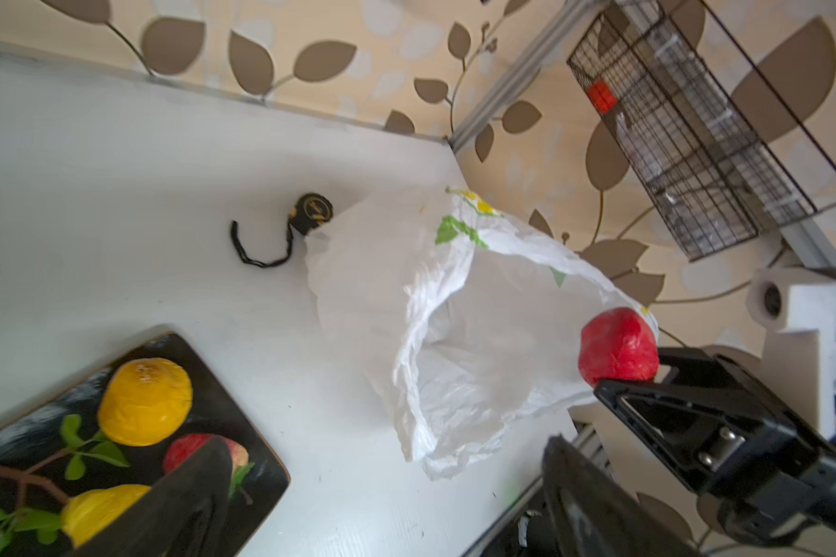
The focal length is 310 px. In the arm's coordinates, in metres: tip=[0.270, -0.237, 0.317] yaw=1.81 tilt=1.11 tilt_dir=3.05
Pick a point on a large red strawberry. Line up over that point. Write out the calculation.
Large red strawberry: at (618, 346)
Going straight down, the gripper lands at: (219, 474)
Gap right in the image ≈ 0.170 m
Gap up in the image ≈ 0.061 m
Image right, in the arm's axes = (cos(yaw), sin(yaw)) = (cos(1.81), sin(1.81)) = (-0.237, 0.972)
Image up, in the arm's axes = (-sin(yaw), cos(yaw)) = (-0.972, -0.237)
Move = gap right * image right + gap up * image up = 0.170 * (-0.237, 0.972) + 0.061 * (-0.972, -0.237) = (-0.100, 0.151) m
Target = tip + move = (0.270, -0.237) + (-0.100, 0.151) = (0.170, -0.086) m
Length of the move = sqrt((-0.100)^2 + 0.151^2) = 0.181 m
Lined up to begin with (within 0.02 m)? 0.181 >= 0.02, so no
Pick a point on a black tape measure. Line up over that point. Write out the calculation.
Black tape measure: at (313, 213)
Going straight down, the gripper lands at: (219, 474)
Gap right in the image ≈ 0.044 m
Gap up in the image ≈ 0.309 m
Image right, in the arm's axes = (cos(yaw), sin(yaw)) = (cos(1.81), sin(1.81)) = (-0.237, 0.972)
Image up, in the arm's axes = (-sin(yaw), cos(yaw)) = (-0.972, -0.237)
Move = gap right * image right + gap up * image up = 0.044 * (-0.237, 0.972) + 0.309 * (-0.972, -0.237) = (-0.311, -0.030) m
Target = tip + move = (0.270, -0.237) + (-0.311, -0.030) = (-0.041, -0.267) m
Length of the move = sqrt((-0.311)^2 + (-0.030)^2) = 0.312 m
Lined up to begin with (within 0.02 m)? 0.312 >= 0.02, so no
